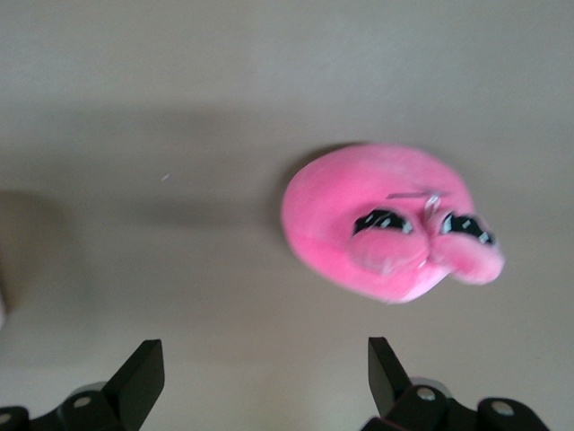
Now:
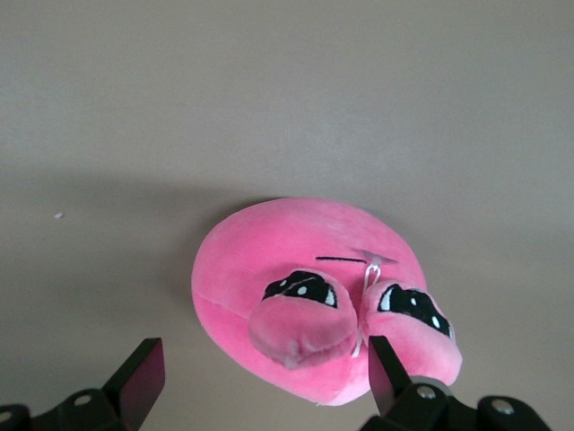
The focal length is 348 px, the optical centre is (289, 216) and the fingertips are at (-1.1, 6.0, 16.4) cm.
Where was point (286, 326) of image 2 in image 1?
[380, 249]
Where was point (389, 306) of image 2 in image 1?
[448, 229]
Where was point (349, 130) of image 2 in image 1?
[400, 76]
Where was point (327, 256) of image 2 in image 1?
[396, 193]
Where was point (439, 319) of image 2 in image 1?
[485, 235]
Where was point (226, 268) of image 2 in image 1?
[315, 209]
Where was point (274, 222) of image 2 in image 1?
[350, 170]
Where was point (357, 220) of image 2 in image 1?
[415, 160]
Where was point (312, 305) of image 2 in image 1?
[394, 234]
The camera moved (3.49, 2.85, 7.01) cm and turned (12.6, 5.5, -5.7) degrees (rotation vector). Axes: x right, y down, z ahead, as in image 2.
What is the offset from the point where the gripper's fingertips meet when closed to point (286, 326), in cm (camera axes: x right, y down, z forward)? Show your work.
In image 1: (380, 249)
Lens distortion: small
With the camera's turn undone = (380, 249) rotated by (-12.6, -5.5, 5.7) degrees = (341, 335)
Parallax in x = 341 - 286 = 55 px
Pixels from centre = 341 - 289 = 52 px
Depth = (focal length * move right - pixels from centre * move ahead) / parallax = (348 * 3.49 - 52 * 7.01) / 55 = (1214.52 - 364.52) / 55 = 850 / 55 = 15.5 cm
Right of the camera = (x - centre x) * depth / focal length = (286 - 289) * 15.5 / 348 = -0.1 cm
Down from the camera = (y - centre y) * depth / focal length = (326 - 216) * 15.5 / 348 = 4.9 cm
From the fingertips = (right, down, depth) - fingertips = (-0.1, 4.9, 15.5) - (-1.1, 6.0, 16.4) = (1.0, -1.1, -0.9) cm
Would the fingertips close on that exact spot? maybe
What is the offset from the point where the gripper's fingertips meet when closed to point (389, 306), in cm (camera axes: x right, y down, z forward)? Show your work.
In image 1: (448, 229)
Lens distortion: small, but the parallax is too slight for a reliable depth
Estimated depth ~ 18.2 cm
Right of the camera = (x - centre x) * depth / focal length = (389 - 289) * 18.2 / 348 = 5.2 cm
Down from the camera = (y - centre y) * depth / focal length = (306 - 216) * 18.2 / 348 = 4.7 cm
From the fingertips = (right, down, depth) - fingertips = (5.2, 4.7, 18.2) - (-1.1, 6.0, 16.4) = (6.3, -1.3, 1.8) cm
Would the fingertips close on that exact spot? no
